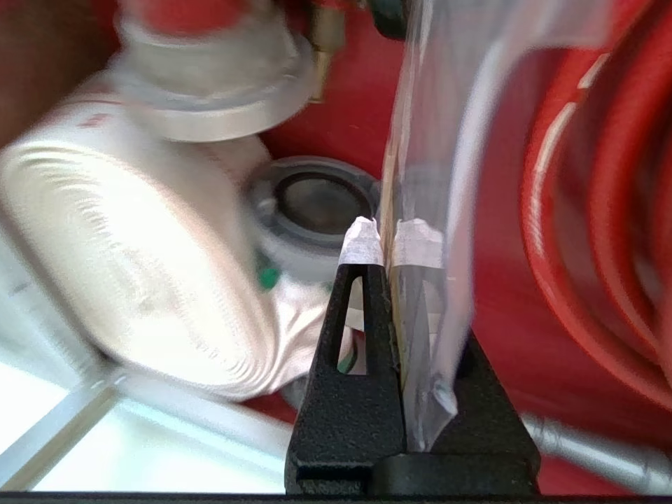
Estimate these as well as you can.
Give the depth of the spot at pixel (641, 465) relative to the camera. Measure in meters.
0.387 metres

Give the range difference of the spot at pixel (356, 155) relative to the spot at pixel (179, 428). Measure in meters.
-0.075 metres

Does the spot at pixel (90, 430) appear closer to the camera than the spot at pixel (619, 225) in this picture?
Nope

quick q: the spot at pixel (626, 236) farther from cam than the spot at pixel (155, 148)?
Nope

